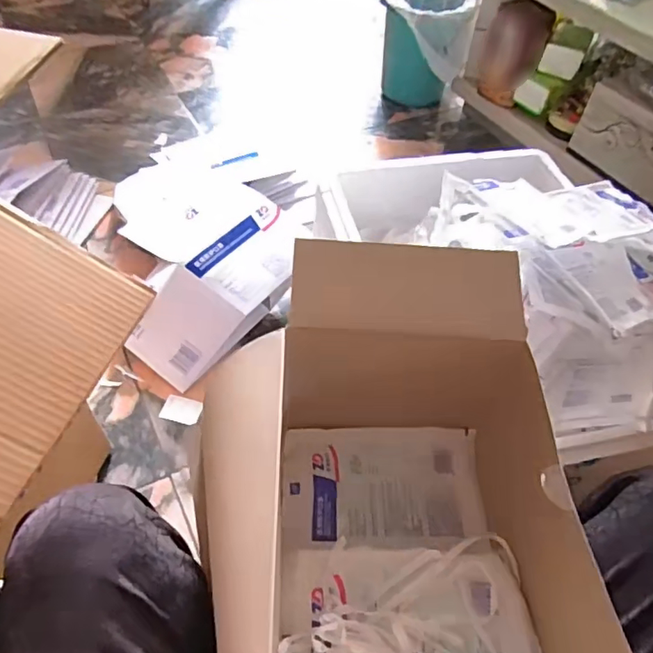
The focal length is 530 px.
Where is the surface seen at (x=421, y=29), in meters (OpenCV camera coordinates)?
(0.246, -0.773, 1.416)

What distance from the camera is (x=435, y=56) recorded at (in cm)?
149.3

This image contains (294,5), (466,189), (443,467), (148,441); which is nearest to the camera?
(443,467)

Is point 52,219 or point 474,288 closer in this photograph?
point 474,288

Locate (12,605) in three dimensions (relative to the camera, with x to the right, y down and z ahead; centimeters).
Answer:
(-21.0, 18.7, 35.1)

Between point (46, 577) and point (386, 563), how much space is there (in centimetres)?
24.4

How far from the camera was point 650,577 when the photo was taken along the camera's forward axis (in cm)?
39.8

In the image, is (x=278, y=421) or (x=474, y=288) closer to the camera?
(x=278, y=421)

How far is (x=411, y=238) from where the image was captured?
89.2 centimetres

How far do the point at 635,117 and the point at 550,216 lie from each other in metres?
0.628

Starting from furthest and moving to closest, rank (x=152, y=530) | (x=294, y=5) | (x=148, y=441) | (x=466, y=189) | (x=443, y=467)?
(x=294, y=5) > (x=148, y=441) > (x=466, y=189) > (x=443, y=467) > (x=152, y=530)

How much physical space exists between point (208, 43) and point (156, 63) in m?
0.213

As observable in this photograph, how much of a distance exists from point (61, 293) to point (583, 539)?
456 mm

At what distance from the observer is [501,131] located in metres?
1.504

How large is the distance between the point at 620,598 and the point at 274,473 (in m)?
0.286

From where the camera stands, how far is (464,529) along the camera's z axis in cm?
49.5

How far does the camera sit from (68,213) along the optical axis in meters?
1.208

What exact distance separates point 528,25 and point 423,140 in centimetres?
35.6

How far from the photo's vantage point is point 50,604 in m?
0.343

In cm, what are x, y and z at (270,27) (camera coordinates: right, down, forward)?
(-19.4, -104.2, 189.0)

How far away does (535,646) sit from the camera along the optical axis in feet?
1.259

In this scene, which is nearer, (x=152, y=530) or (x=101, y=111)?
(x=152, y=530)

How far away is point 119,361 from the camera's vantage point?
0.992 meters
